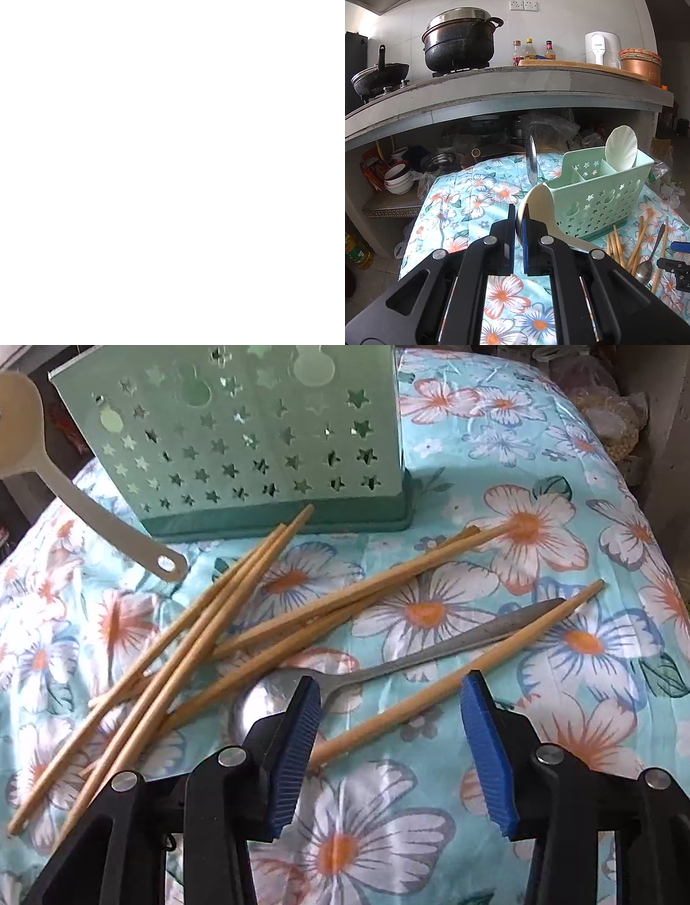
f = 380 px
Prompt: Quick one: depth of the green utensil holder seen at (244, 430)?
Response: Roughly 15.9 cm.

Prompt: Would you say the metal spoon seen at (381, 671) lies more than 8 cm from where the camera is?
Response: Yes

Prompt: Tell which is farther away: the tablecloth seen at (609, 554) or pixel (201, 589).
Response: The farther one is pixel (201, 589).

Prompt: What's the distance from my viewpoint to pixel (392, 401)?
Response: 13.9 cm.

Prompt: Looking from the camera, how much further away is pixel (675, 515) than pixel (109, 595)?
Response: Close to 23.5 cm.

